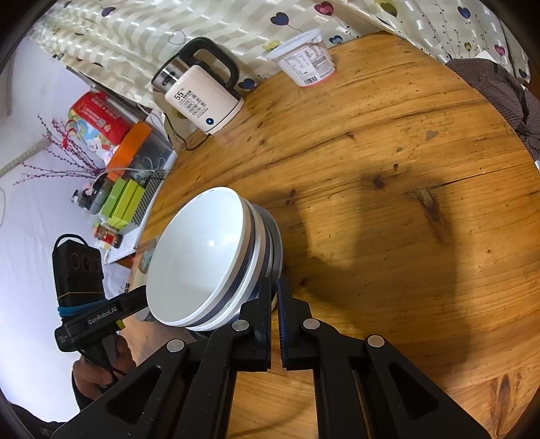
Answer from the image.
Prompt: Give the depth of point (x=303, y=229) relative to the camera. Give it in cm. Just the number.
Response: 18.6

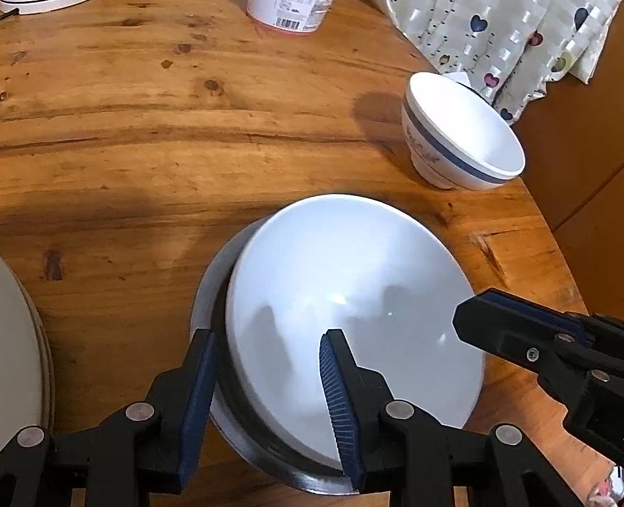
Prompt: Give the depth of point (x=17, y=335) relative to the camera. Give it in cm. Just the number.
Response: 10.6

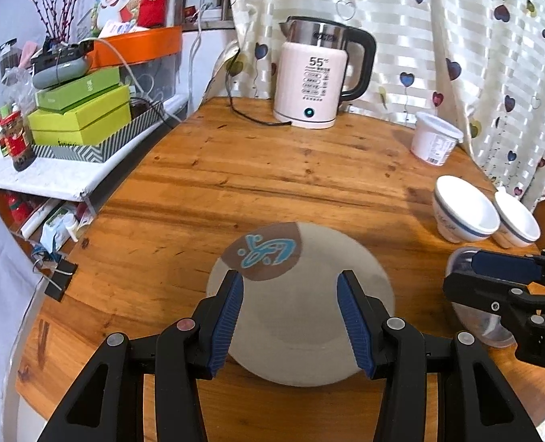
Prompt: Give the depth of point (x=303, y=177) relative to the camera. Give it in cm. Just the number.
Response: 35.5

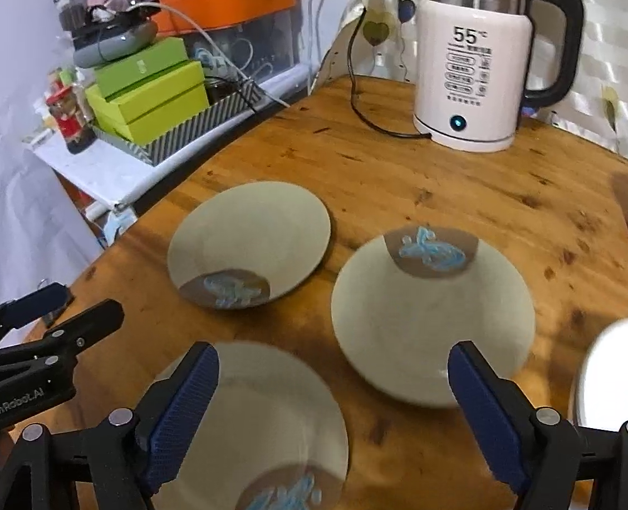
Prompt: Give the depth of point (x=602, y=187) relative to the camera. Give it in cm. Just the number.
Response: 31.4

